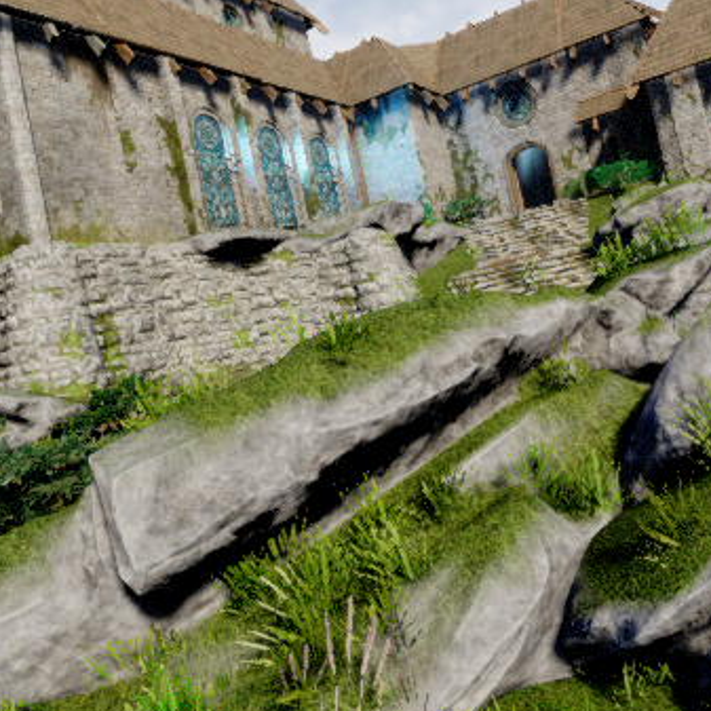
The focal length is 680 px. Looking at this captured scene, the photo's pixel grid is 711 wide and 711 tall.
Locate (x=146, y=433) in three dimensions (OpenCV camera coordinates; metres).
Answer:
(-2.41, 0.86, 8.23)

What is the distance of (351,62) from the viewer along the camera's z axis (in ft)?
95.2

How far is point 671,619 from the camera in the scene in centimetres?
562

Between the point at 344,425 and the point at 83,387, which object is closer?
the point at 344,425

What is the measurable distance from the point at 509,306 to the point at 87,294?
1112 cm

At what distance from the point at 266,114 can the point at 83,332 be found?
1202 centimetres

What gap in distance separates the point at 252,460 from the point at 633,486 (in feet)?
14.0

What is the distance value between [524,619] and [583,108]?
23.8 meters

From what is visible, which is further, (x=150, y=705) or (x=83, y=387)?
(x=83, y=387)

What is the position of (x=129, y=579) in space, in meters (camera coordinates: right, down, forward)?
(-2.26, 2.22, 7.34)

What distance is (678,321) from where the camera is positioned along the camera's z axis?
9800 millimetres

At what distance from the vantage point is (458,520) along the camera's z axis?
7.81m

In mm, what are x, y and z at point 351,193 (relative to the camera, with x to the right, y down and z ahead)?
(-128, -6816, 27376)

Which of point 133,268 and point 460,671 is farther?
point 133,268

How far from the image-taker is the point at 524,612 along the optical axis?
6.55 m

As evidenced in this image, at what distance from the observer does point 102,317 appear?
16623 millimetres

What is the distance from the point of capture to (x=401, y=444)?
28.0 feet

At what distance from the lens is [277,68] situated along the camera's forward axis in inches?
995

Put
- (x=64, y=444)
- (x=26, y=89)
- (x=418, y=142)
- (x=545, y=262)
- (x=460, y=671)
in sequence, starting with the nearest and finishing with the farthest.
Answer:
(x=460, y=671) < (x=64, y=444) < (x=26, y=89) < (x=545, y=262) < (x=418, y=142)

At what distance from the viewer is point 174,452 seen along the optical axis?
7.59 m

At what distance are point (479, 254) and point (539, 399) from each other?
583 inches

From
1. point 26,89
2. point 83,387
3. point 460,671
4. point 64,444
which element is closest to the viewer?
point 460,671

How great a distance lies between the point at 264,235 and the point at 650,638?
50.6 ft
